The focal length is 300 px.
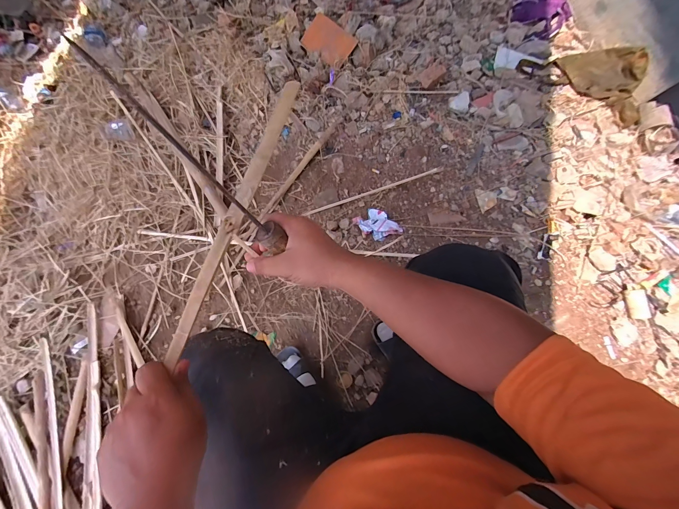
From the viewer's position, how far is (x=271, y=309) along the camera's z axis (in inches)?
31.87

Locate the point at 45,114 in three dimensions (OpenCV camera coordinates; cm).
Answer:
(-104.0, -49.5, 104.7)

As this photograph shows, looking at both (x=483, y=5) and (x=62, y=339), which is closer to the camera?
(x=62, y=339)

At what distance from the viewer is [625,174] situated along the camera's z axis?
0.862 meters

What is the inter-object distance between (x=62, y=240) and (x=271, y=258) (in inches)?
37.80

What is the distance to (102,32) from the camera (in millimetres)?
1189

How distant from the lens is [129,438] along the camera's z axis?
0.870ft

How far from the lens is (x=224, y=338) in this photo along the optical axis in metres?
0.431

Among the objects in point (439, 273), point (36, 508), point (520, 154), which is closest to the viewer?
point (439, 273)

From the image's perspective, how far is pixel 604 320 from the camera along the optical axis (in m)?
0.741

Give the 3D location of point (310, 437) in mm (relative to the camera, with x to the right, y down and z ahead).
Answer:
(-38, 241, 390)

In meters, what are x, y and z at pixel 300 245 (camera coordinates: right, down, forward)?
(-0.044, -0.010, 0.336)

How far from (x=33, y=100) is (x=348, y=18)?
1205 millimetres

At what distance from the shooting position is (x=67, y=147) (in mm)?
973

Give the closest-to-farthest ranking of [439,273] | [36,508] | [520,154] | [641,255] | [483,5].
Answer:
[439,273] < [36,508] < [641,255] < [520,154] < [483,5]

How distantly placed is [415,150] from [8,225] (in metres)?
1.354

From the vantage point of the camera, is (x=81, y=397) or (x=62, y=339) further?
(x=62, y=339)

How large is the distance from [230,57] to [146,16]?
18.53 inches

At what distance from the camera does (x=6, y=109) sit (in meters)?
1.065

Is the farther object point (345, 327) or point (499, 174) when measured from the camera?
point (499, 174)

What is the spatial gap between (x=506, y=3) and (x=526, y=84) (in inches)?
15.72

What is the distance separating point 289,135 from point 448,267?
2.602ft

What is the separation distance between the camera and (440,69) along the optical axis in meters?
1.006
